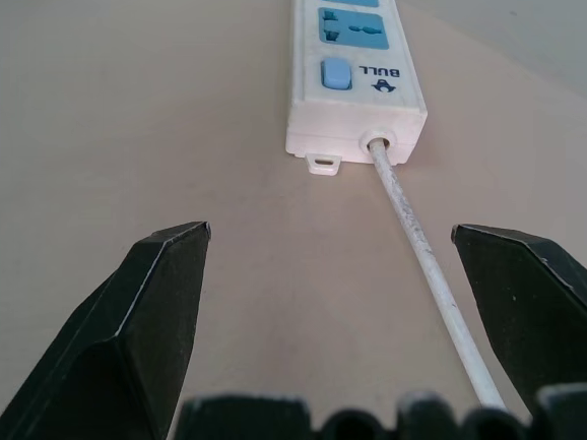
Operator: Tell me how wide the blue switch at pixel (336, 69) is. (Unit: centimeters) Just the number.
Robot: 1.3
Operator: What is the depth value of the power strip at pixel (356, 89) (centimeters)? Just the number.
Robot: 17.7
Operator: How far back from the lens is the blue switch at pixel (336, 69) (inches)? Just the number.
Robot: 7.0
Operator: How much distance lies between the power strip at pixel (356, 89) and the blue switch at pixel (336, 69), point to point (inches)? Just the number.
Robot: 0.5
